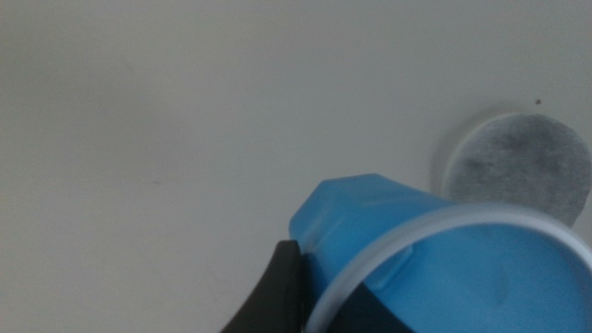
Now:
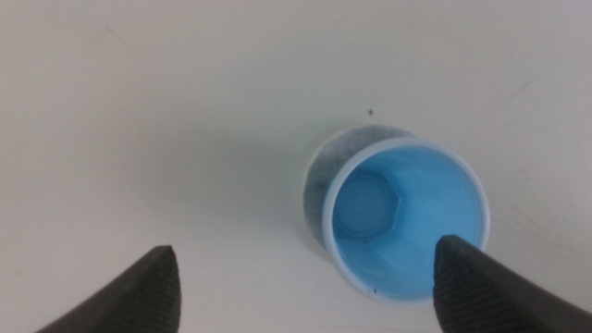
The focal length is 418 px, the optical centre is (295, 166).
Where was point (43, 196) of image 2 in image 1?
[226, 115]
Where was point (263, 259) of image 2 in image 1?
hidden
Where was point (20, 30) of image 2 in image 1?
out of view
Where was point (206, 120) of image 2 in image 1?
[385, 77]
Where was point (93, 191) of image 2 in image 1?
[271, 121]
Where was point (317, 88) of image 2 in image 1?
[497, 69]
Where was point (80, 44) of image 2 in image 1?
out of view
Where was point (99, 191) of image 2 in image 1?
[276, 122]
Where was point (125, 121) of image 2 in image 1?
[312, 60]
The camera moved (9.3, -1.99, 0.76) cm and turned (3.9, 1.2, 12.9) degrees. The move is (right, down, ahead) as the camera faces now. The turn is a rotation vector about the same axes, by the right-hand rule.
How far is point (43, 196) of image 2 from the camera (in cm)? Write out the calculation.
In image 1: (226, 115)
Lens distortion: small
With the camera's turn undone = (226, 115) rotated by (-3.9, -1.2, -12.9) degrees = (211, 161)
Parallax in x = 211 - 43 = 168 px
Pixels from centre = 211 - 295 = -84 px
Depth = (focal length × move right - pixels from centre × move ahead) / parallax = (418 × 9.3 - (-84) × 0.76) / 168 = (3887.4 - (-63.84)) / 168 = 3951.24 / 168 = 23.5 cm
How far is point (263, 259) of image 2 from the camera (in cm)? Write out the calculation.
In image 1: hidden, so can't triangulate
Depth ≈ 25.4 cm
